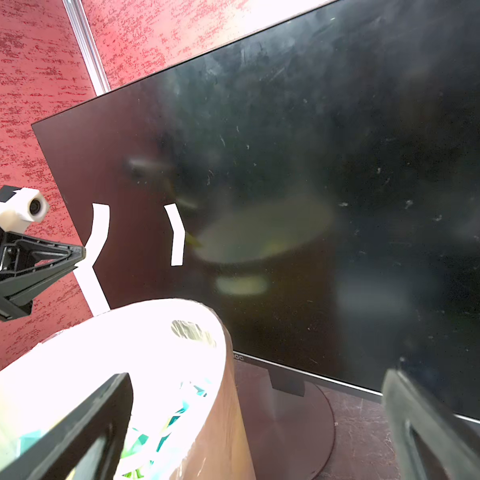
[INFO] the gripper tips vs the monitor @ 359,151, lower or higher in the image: lower
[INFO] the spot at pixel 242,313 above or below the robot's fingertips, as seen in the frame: above
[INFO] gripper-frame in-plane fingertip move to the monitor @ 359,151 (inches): right by 3.2 and up by 1.9
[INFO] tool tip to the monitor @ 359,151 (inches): 7.3
